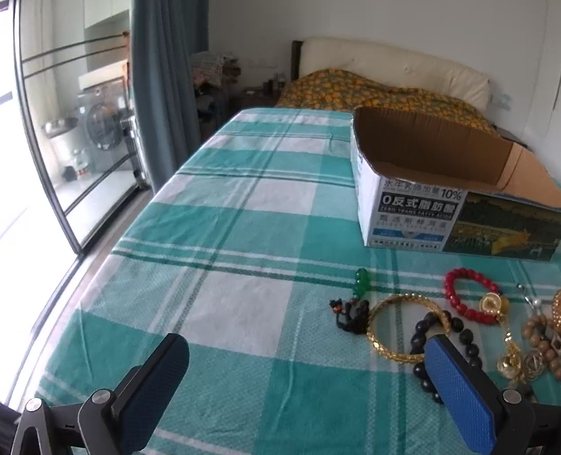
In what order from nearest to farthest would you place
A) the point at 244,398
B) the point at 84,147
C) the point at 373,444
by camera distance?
the point at 373,444
the point at 244,398
the point at 84,147

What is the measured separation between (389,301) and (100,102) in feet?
8.394

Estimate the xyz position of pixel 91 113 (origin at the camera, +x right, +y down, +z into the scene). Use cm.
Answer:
(-160.6, -100.2, 184.1)

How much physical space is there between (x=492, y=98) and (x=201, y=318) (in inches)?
116.16

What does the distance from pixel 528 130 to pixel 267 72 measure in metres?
2.605

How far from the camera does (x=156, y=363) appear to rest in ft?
0.274

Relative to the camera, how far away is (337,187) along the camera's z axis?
36.1 cm

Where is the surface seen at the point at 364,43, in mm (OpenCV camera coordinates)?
(632, -1519, 1851)

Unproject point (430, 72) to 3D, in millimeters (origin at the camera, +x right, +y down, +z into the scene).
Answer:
(1171, -1314, 1807)

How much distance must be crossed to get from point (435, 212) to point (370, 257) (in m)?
0.076

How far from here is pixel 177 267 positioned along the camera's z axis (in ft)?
0.827

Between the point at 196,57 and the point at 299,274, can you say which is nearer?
the point at 299,274

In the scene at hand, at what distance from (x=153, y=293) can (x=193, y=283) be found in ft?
0.126

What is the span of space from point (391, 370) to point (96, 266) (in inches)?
63.11

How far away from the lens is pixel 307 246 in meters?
0.272

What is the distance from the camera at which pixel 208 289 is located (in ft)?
0.758

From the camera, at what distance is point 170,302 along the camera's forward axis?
0.219m

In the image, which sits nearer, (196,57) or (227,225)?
(227,225)

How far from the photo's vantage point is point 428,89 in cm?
188.6

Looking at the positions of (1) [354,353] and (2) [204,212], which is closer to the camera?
(1) [354,353]

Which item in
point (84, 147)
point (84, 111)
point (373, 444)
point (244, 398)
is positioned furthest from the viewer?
point (84, 147)

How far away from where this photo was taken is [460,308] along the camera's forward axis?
0.198 meters

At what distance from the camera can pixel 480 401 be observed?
0.176 feet
